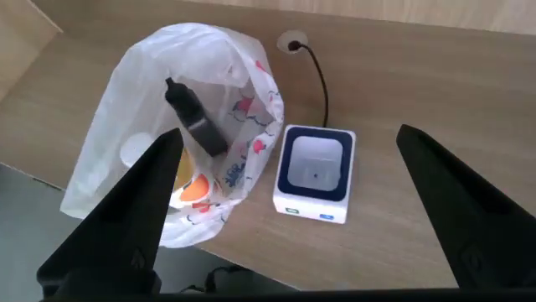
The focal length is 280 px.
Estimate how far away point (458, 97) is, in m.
0.407
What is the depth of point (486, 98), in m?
0.399
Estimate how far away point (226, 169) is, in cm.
42.1
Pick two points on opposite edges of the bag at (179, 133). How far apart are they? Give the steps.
Physical size ≈ 23.4 cm
Edges: (100, 103), (264, 165)
Apparent size = sqrt((264 - 100)^2 + (165 - 103)^2) = 175 px
